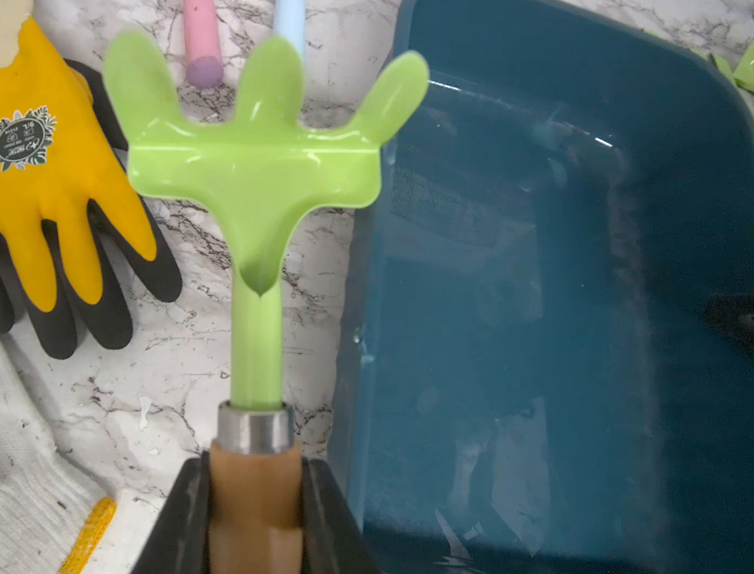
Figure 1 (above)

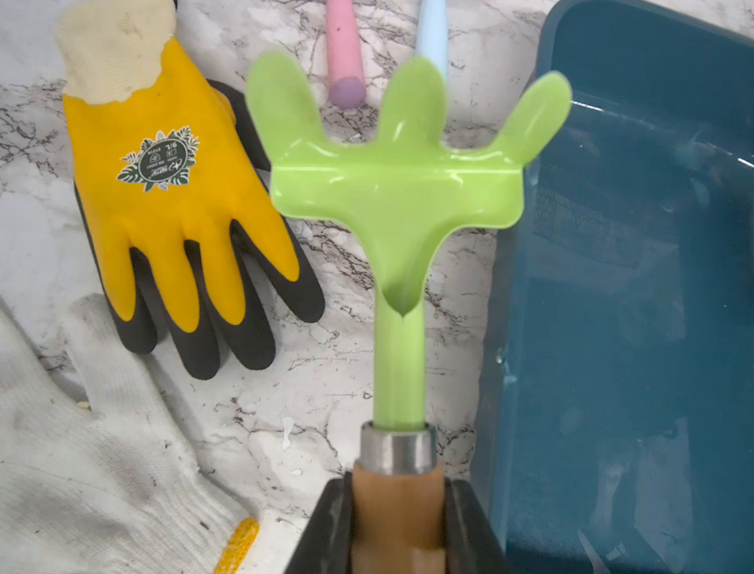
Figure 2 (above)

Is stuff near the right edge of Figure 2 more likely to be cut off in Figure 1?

no

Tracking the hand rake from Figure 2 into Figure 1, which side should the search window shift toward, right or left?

left

